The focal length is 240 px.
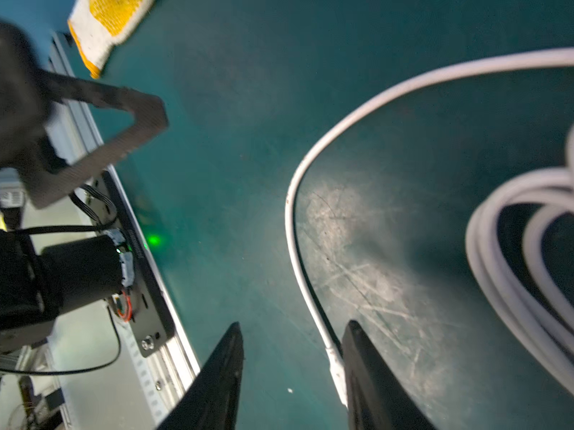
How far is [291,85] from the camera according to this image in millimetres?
140

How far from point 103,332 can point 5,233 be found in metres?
0.21

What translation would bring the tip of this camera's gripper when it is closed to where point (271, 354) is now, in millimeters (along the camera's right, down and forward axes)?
(-17, 48, 83)

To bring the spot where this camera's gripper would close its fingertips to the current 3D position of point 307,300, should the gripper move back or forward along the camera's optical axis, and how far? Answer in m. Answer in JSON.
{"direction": "forward", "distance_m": 0.056}

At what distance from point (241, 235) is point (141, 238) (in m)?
0.14

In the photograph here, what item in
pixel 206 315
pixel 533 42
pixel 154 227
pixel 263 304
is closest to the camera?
pixel 533 42

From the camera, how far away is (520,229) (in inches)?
3.75

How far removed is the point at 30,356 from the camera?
59.2 cm

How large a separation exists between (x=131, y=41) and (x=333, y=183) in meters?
0.24

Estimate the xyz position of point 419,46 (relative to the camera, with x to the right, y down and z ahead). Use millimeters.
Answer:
(59, -70, 103)

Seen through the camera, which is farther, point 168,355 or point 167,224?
point 168,355

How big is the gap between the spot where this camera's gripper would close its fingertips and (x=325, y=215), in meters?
0.07

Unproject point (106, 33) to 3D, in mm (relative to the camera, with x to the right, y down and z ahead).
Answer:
(-184, -172, 238)

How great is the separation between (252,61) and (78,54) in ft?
0.95

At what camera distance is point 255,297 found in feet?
0.59

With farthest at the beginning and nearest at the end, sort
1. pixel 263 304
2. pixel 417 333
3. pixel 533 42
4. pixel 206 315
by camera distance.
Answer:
pixel 206 315
pixel 263 304
pixel 417 333
pixel 533 42

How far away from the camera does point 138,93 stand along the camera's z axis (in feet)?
0.34

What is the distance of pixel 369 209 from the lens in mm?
126

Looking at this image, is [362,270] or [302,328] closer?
[362,270]

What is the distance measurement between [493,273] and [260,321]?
0.463 ft

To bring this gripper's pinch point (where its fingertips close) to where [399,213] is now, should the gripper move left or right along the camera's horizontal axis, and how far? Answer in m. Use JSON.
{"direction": "right", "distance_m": 0.049}

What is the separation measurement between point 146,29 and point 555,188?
0.29m

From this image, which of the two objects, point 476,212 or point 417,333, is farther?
point 417,333

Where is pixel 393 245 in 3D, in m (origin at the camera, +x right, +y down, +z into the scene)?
(0.054, 0.014, 0.123)

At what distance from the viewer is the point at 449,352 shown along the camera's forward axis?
0.382ft

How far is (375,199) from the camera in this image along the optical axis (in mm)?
124

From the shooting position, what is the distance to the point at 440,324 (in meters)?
0.12
